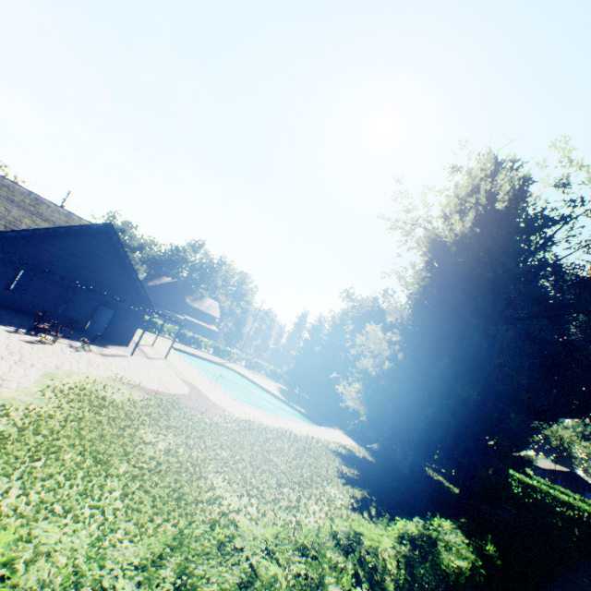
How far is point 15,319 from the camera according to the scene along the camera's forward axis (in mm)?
16719

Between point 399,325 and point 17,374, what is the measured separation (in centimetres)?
2015

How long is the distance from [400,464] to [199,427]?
45.7 ft

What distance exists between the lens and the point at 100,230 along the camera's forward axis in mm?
21078

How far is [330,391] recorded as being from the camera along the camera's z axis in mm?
35000

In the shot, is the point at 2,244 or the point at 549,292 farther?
the point at 2,244

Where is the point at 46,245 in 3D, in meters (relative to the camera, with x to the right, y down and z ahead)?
(-16.32, -3.30, 19.38)

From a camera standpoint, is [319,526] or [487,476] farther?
[487,476]

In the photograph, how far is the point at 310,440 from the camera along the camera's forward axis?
18062 mm

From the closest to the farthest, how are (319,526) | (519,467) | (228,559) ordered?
(228,559)
(319,526)
(519,467)

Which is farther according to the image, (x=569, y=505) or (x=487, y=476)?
(x=569, y=505)

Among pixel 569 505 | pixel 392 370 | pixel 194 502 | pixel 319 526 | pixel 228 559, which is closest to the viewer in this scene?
pixel 228 559

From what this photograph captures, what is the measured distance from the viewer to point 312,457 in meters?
14.7

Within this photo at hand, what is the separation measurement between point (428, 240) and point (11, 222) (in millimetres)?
28103

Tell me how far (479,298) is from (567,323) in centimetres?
2153

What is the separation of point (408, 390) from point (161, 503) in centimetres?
1472

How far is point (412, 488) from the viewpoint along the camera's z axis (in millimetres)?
16625

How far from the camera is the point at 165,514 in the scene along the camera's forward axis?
6086mm

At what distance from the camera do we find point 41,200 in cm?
2250

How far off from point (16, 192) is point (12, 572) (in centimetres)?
2778

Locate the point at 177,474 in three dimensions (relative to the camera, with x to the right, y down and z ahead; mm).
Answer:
(-3150, 4781, 7906)

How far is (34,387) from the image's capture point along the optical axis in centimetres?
942

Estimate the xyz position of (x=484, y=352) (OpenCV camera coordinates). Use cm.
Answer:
(1104, 332, 1728)
